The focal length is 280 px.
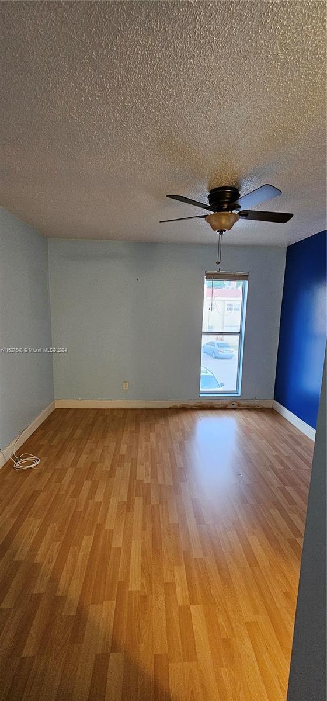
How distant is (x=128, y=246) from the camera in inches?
156

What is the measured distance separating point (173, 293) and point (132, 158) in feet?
7.86

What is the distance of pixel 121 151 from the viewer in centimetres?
166

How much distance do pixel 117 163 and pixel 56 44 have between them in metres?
0.82

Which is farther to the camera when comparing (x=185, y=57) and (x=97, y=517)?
(x=97, y=517)

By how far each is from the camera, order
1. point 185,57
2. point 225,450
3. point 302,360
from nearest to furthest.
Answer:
point 185,57, point 225,450, point 302,360

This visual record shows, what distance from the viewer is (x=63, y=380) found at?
13.7 feet

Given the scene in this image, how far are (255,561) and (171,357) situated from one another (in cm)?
280

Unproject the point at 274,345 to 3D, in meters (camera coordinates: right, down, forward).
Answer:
(1.69, -0.08, 4.31)

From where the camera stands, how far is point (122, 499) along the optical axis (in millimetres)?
2242

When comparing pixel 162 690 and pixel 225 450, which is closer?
pixel 162 690

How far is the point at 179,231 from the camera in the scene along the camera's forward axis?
3.27 metres

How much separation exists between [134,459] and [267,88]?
283 cm

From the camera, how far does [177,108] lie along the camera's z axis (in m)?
1.29

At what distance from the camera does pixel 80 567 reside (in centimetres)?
164

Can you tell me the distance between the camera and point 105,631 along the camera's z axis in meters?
1.32

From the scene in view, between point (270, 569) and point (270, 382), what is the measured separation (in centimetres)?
301

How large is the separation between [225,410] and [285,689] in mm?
3205

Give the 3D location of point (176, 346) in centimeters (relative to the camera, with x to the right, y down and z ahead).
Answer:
(19, -6, 420)

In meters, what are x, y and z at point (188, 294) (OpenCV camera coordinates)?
(0.36, -0.81, 4.09)

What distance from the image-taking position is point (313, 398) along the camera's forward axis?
3350 mm

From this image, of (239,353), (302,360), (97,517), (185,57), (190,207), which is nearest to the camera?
(185,57)
